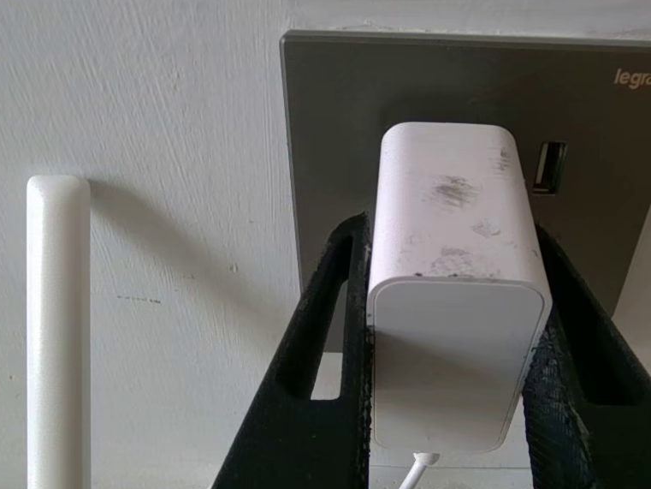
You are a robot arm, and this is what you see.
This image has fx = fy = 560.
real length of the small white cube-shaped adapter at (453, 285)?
7.2 centimetres
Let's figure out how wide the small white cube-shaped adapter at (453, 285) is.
3.0 centimetres
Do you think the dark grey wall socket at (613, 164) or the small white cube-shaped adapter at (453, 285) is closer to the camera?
the small white cube-shaped adapter
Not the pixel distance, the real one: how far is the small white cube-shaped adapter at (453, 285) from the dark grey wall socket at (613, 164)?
6.3 centimetres
